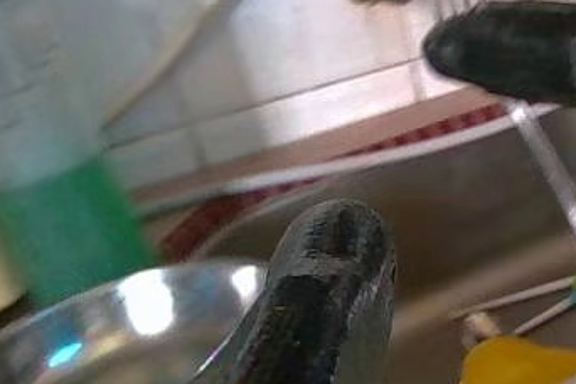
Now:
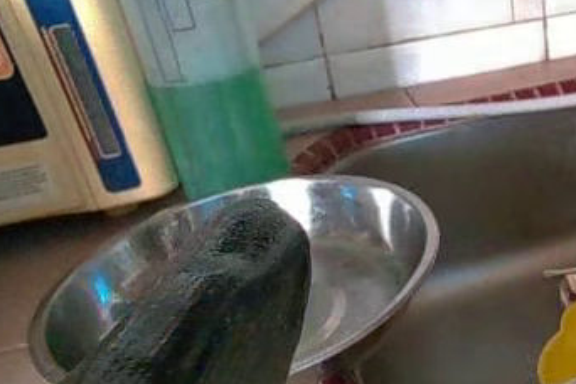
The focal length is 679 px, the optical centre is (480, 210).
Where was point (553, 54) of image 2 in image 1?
[425, 95]
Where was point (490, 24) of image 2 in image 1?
[358, 73]
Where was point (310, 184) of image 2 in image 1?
[169, 273]
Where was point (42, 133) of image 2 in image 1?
out of view
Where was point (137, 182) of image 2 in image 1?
out of view
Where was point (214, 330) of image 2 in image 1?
on the gripper
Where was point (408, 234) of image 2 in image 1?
hidden
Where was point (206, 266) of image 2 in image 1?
on the gripper
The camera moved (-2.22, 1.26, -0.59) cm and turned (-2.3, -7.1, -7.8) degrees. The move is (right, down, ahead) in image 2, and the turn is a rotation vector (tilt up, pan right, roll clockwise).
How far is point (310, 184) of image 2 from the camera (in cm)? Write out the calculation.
In image 1: (169, 273)
Lens distortion: small
With the camera's turn undone = (169, 273) rotated by (2.3, 7.1, 7.8) degrees = (263, 208)
Disparity in x = 263 - 310 = -47 px
Pixels from centre = 263 - 480 = -217 px
Depth = (focal length * move right - pixels from centre * move ahead) / disparity = (679 * (-2.22) - (-217) * (-0.59)) / (-47) = (-1507.38 - 128.03) / (-47) = -1635.41 / (-47) = 34.8 cm
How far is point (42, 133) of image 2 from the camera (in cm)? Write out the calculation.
In image 1: out of view, so can't triangulate
Depth by eye: about 33.3 cm
